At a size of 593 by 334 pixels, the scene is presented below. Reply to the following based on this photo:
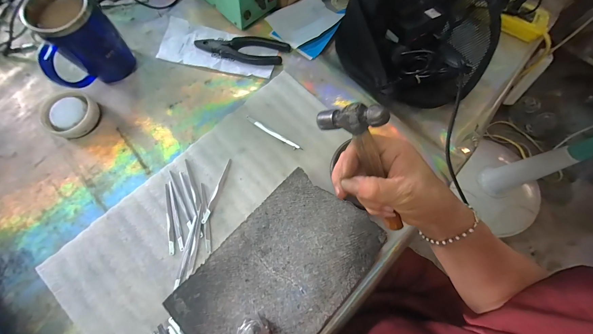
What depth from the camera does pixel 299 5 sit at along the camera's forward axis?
496 mm

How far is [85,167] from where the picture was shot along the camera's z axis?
0.383 metres

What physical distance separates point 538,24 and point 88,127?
32.19 inches

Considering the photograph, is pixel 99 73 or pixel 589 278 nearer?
pixel 589 278

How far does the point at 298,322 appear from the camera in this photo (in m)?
0.285

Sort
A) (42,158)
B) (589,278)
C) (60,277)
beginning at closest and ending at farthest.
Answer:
(589,278) < (60,277) < (42,158)

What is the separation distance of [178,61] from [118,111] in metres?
0.131

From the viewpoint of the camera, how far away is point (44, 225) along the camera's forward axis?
0.363 meters

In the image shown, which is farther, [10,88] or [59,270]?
[10,88]

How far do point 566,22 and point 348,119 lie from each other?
1.106 m

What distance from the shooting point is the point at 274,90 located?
1.399 ft

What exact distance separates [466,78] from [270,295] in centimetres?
47.3

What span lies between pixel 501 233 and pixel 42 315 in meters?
1.226

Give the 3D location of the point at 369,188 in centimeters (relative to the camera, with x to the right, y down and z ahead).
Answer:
(6.6, 2.0, 22.3)

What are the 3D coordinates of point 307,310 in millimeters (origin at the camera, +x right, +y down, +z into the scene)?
(13, 165, 289)

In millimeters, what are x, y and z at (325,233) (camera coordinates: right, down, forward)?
(36, 83, 313)

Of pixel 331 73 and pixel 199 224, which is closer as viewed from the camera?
pixel 199 224

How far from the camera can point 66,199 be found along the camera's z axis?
0.371 meters

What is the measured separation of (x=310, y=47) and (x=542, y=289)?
17.82 inches

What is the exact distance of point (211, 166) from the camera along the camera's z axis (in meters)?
0.386

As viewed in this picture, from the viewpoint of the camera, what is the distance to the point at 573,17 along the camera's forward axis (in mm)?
779

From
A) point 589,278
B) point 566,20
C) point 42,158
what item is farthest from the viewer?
point 566,20

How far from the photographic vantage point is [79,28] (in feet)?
1.140
